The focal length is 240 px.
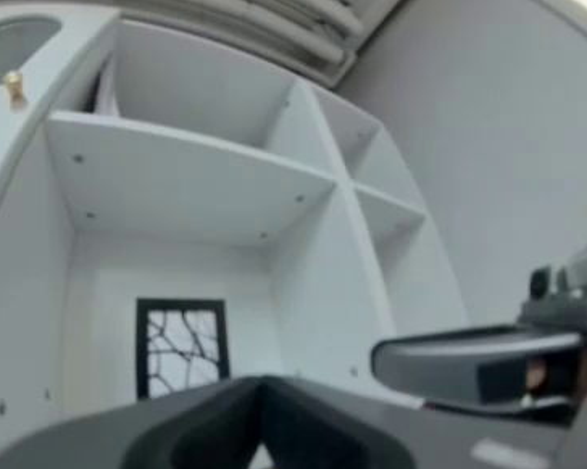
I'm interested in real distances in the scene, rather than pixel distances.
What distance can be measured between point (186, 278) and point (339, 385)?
315 millimetres

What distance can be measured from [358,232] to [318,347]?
188 mm

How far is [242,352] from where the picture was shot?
1.328 feet

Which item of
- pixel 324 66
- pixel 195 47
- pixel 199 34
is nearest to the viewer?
pixel 195 47

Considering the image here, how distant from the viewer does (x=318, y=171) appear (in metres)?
0.36

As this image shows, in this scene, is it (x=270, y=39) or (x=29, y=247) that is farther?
(x=270, y=39)

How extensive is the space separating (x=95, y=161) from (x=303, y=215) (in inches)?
13.04

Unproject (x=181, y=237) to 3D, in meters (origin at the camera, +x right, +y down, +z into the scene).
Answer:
(-0.210, 0.004, 0.425)

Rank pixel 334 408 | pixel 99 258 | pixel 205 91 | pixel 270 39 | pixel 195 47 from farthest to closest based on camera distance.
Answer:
pixel 270 39
pixel 205 91
pixel 195 47
pixel 99 258
pixel 334 408

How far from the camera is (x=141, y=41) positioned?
34.8 cm

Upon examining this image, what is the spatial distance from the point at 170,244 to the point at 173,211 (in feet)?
0.32

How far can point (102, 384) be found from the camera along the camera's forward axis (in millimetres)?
254

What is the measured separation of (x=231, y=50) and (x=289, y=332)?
573mm

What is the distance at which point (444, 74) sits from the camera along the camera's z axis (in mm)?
865

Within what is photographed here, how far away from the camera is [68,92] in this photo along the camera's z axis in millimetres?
205

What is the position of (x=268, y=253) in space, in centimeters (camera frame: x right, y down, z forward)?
(-5.4, 4.2, 52.3)

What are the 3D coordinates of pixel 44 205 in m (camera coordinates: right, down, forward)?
(-0.286, -0.041, 0.196)

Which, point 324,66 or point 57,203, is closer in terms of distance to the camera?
point 57,203

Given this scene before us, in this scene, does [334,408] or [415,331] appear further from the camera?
[415,331]

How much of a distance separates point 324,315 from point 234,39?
45.58 inches

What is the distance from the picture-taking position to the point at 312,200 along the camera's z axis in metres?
0.41

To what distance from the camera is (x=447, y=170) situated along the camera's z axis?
0.85 meters

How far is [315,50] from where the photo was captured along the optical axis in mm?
993
